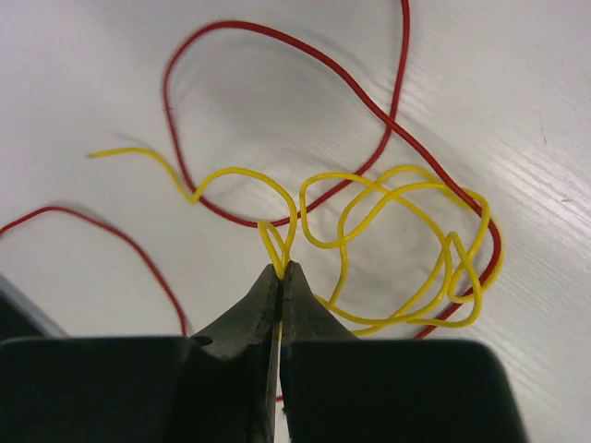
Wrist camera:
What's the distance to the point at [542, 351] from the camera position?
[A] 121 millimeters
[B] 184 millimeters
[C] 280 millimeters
B
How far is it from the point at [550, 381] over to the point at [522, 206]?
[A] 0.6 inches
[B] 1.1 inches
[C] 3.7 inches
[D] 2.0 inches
C
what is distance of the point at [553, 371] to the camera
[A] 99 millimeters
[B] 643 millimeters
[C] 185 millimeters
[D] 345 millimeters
C
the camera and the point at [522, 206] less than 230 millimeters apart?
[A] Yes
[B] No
A
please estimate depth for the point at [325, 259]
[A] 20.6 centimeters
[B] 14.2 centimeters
A
